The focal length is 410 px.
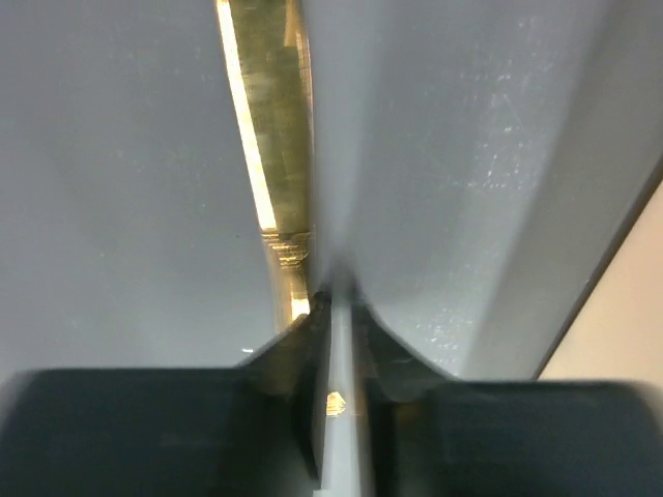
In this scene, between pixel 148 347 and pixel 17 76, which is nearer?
pixel 17 76

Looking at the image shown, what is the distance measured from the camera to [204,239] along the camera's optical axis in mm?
136

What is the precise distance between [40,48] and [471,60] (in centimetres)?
11.0

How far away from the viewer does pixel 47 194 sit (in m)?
0.126

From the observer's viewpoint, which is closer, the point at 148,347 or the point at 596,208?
the point at 596,208

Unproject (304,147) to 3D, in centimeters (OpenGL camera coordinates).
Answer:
(-0.9, 2.9, -11.6)

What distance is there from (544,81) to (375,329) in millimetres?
79

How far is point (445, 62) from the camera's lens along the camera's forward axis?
0.103 m

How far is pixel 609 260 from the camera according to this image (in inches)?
5.46

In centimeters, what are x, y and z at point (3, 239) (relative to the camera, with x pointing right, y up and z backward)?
(-11.3, 0.3, -13.6)

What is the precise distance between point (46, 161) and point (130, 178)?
0.024 m

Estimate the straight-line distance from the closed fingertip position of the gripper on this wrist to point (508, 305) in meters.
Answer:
0.064

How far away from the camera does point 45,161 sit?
0.392 ft

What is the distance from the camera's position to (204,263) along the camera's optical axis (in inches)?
5.56

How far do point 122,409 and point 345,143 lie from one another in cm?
9.6

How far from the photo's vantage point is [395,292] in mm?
148

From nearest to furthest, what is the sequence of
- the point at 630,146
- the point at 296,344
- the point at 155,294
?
the point at 296,344 → the point at 630,146 → the point at 155,294

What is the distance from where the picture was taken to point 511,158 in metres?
0.118

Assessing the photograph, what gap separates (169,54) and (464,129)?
0.081m

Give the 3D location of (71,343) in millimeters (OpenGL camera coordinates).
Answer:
(-110, -39, -166)

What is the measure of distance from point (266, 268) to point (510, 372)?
0.114m

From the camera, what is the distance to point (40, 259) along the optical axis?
5.54 inches

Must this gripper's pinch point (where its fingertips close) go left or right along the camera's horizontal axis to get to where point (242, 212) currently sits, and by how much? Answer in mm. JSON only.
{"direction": "left", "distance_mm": 31}

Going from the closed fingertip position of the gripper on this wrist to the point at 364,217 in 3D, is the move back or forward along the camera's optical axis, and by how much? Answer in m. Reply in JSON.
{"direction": "back", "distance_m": 0.019}

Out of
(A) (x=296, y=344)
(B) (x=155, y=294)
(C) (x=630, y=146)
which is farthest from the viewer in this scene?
(B) (x=155, y=294)

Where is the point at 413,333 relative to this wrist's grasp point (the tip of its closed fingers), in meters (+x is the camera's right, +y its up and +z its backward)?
(0.030, -0.014, -0.011)

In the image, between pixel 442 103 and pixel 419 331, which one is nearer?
pixel 442 103
